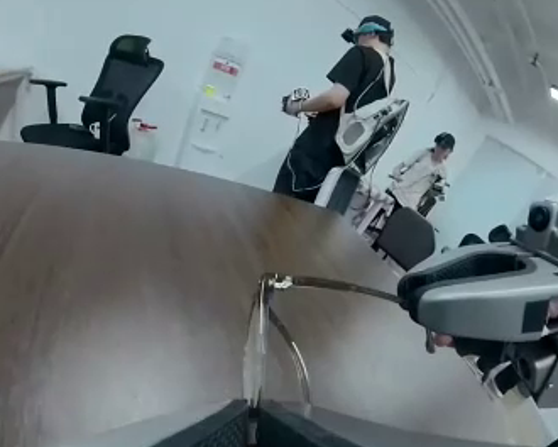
Guess how far the surface at (163, 110) is from the lens. Round it.

1.9 meters

The surface at (163, 110) from the surface at (44, 251), distance? Round it.

2.0 meters

Which is nearer in depth, the surface at (78, 119) or the surface at (44, 251)?

the surface at (44, 251)

Depth of the surface at (288, 126) from the viewer? Round it.

2.5 meters

Say which is nearer to the lens: the surface at (103, 66) or the surface at (212, 82).

the surface at (103, 66)

